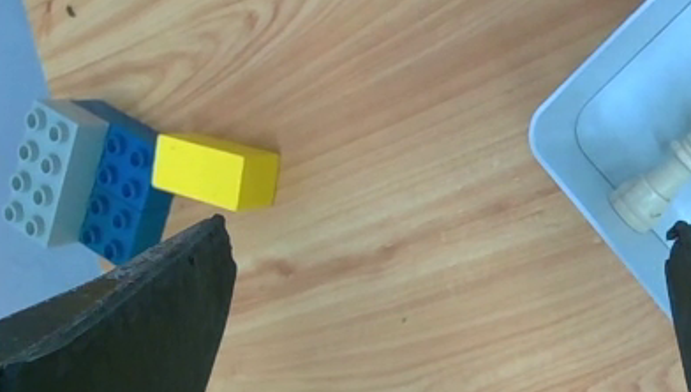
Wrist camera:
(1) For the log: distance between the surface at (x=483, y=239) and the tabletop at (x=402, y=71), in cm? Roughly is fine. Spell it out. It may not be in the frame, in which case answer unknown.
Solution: Eight centimetres
